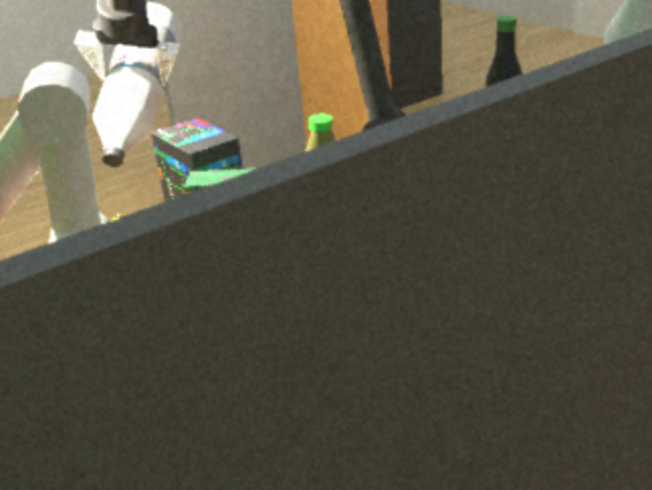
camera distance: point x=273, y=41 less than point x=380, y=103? No.
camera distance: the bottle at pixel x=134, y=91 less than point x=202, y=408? No.
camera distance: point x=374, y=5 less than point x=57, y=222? No.
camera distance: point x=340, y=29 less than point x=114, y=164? No.
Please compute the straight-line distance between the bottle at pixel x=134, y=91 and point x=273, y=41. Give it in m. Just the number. 1.61
